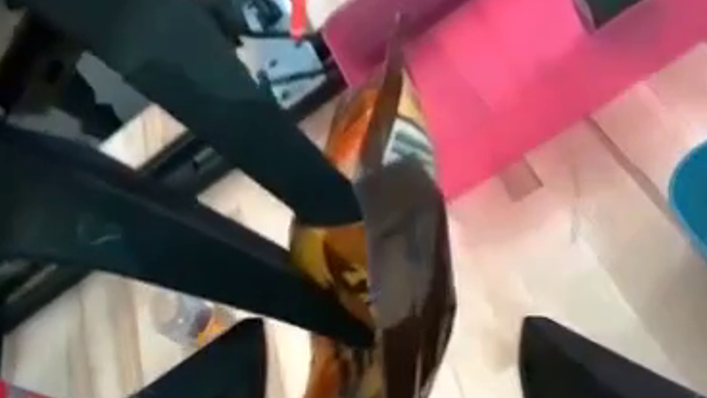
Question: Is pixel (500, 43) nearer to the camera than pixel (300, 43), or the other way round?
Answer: Between pixel (300, 43) and pixel (500, 43), the lens is nearest to pixel (500, 43).

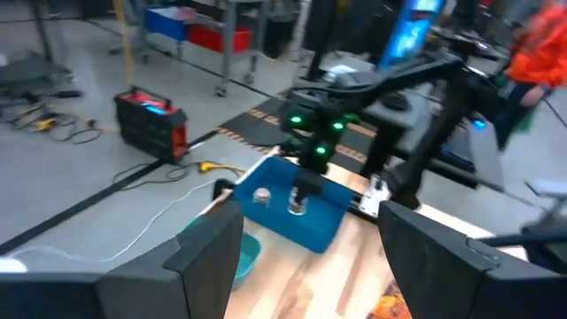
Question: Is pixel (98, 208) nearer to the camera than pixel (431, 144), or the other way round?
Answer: Between pixel (431, 144) and pixel (98, 208), the lens is nearest to pixel (431, 144).

